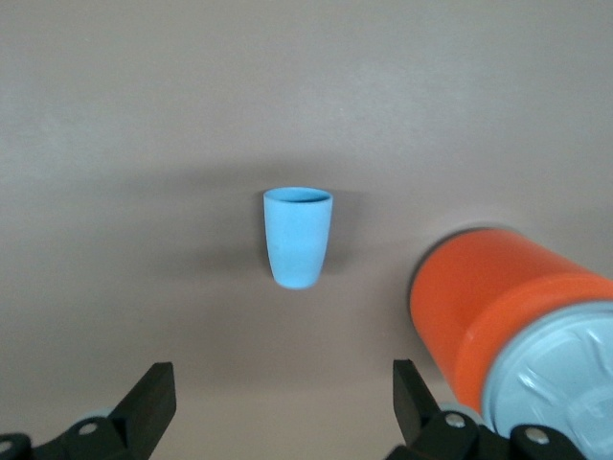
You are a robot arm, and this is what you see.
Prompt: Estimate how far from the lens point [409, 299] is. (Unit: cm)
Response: Measured from the camera, point [409, 299] is 48.7 centimeters away.

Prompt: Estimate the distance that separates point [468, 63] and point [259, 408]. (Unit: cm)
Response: Straight-line distance, point [468, 63] to point [259, 408]: 52.5 centimeters.

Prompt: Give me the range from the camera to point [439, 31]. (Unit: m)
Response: The distance between the lens and point [439, 31] is 0.408 meters.

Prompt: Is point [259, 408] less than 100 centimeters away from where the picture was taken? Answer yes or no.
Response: Yes.

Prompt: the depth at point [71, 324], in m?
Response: Measured from the camera, point [71, 324] is 0.503 meters away.

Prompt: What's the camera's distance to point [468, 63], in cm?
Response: Seen from the camera, point [468, 63] lies at a depth of 41.6 centimeters.

